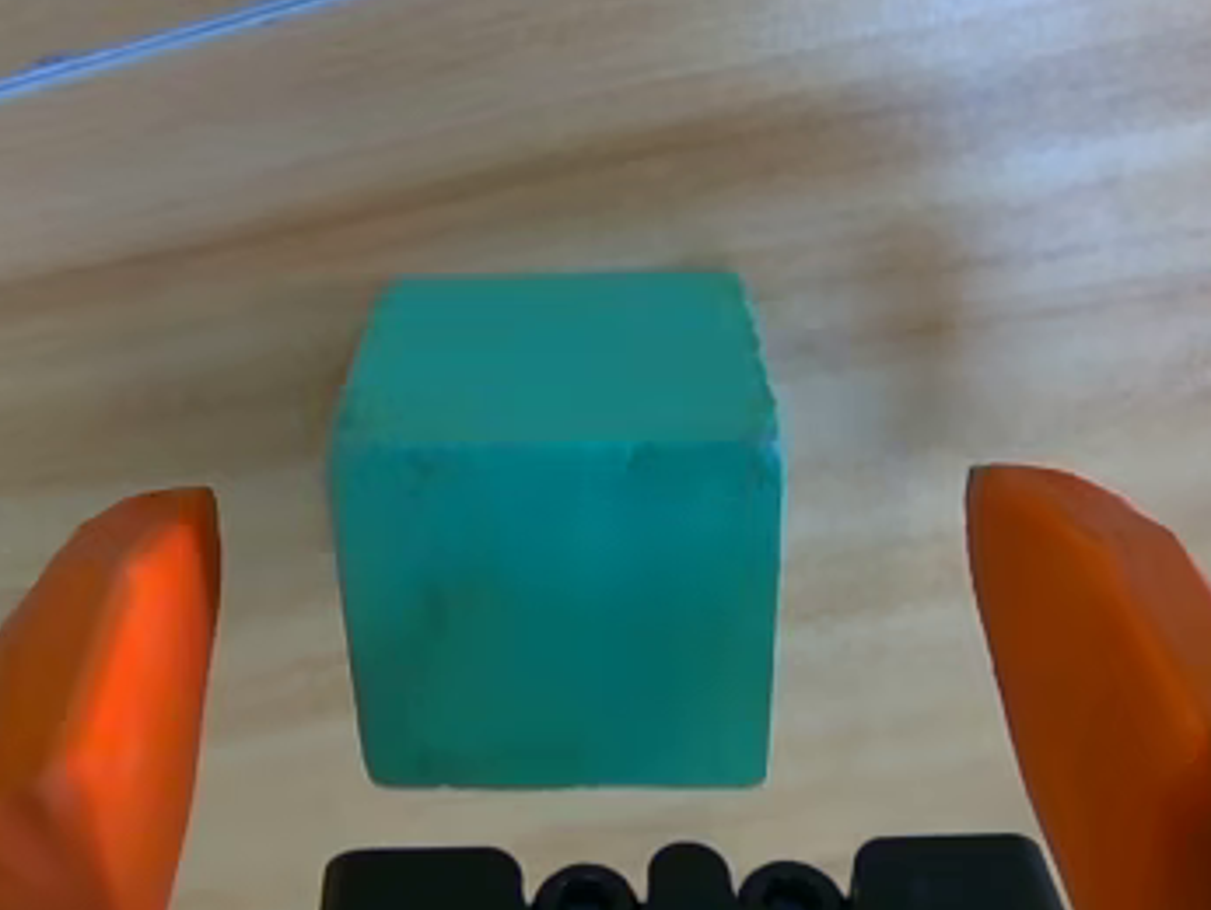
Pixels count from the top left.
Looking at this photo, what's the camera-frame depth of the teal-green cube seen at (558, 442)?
Somewhere near 12.0 centimetres.
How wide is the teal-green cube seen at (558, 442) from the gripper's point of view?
Around 4.0 centimetres, I'd say.
